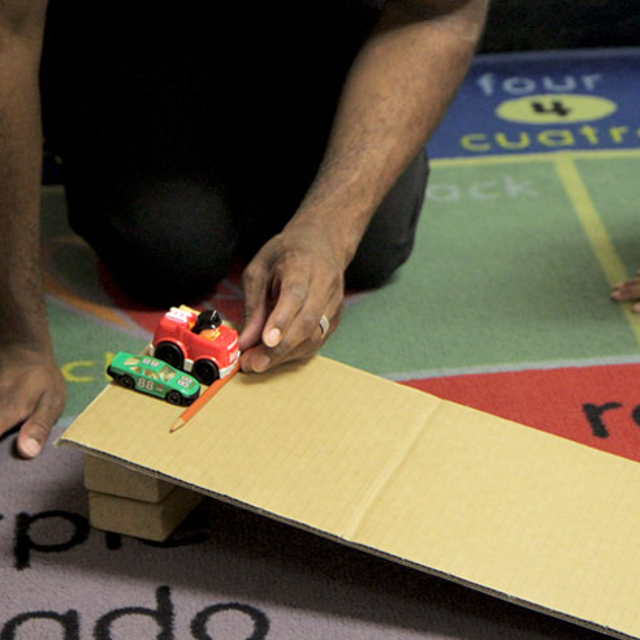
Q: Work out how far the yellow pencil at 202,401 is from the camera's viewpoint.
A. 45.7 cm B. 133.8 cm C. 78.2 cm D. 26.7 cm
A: B. 133.8 cm
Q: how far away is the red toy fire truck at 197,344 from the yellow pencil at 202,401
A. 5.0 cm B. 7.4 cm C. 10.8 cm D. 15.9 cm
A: A. 5.0 cm
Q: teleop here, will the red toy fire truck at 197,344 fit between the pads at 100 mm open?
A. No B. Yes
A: B. Yes
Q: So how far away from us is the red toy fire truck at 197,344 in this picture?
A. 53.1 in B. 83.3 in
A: A. 53.1 in
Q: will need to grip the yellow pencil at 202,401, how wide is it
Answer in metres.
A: 0.007 m
